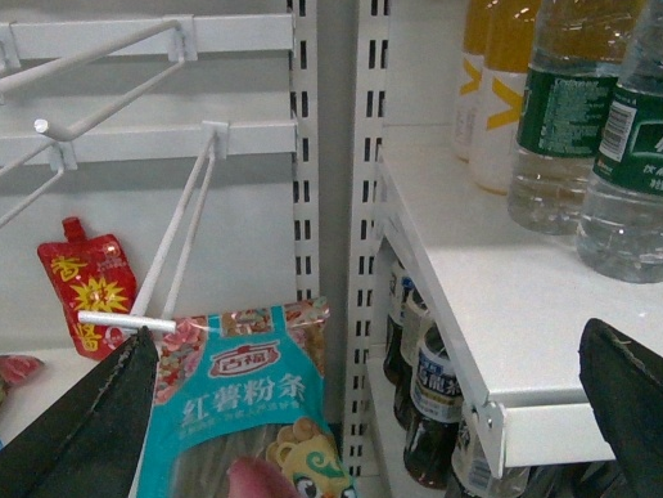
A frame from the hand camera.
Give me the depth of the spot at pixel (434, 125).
roughly 21.1in
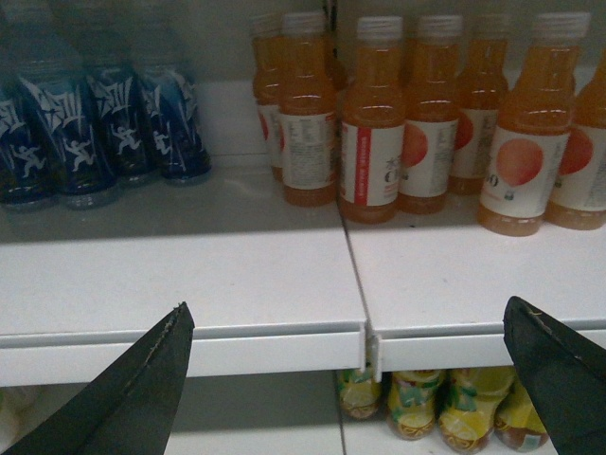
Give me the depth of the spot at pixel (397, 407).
roughly 18.7in
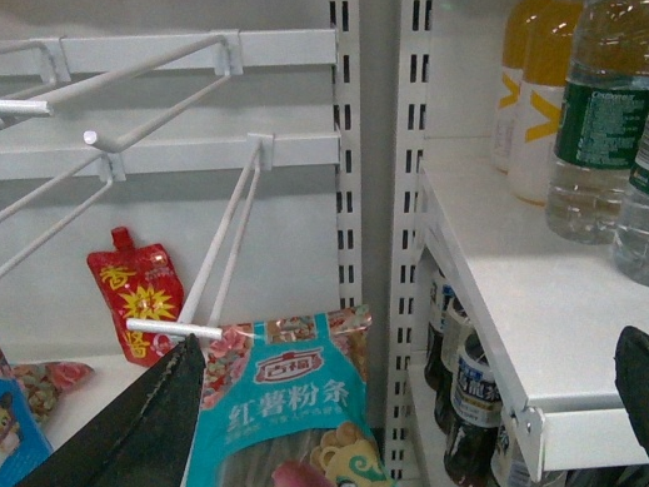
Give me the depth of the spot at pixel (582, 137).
roughly 13.0in
